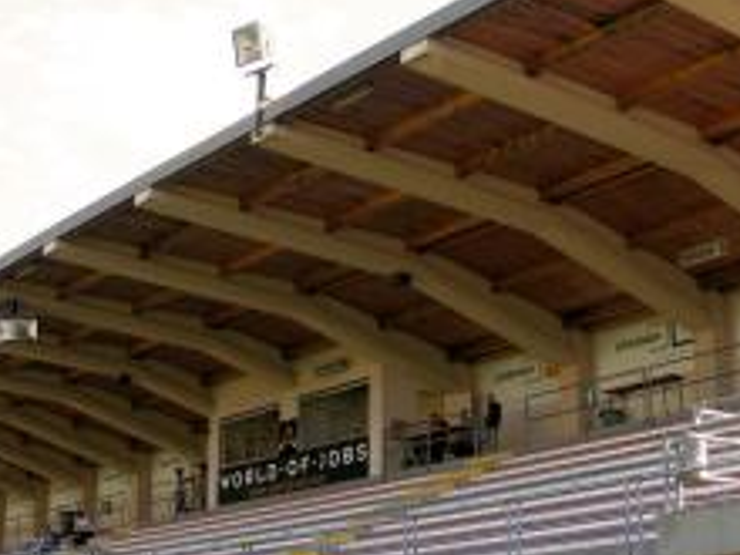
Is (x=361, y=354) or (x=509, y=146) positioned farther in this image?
(x=361, y=354)

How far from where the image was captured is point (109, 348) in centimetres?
3985

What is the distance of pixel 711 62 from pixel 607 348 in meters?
9.88

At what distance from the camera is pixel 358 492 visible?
3275 centimetres

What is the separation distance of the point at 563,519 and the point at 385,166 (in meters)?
6.09

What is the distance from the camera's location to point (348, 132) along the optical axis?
25.6 metres

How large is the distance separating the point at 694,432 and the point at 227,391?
2507 centimetres

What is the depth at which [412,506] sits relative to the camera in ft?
93.8

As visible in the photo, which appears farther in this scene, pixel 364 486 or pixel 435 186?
pixel 364 486

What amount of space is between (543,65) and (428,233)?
24.3ft

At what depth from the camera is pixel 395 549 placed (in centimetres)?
2599

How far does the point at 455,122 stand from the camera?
25.1 m

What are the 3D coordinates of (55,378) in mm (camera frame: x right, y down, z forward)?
(-7328, 2362, 42627)

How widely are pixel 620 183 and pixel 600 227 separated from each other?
1.44m

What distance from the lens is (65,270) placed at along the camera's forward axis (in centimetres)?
3339

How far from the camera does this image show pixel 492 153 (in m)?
26.1

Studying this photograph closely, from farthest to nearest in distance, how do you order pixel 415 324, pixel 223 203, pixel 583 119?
1. pixel 415 324
2. pixel 223 203
3. pixel 583 119

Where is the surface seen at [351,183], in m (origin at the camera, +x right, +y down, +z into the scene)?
(-0.28, -1.43, 27.88)

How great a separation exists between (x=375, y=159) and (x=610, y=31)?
5087 millimetres

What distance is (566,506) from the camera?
2353cm

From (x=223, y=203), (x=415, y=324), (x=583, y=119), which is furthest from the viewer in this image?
(x=415, y=324)

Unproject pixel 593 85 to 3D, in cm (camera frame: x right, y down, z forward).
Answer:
(288, -247, 2347)
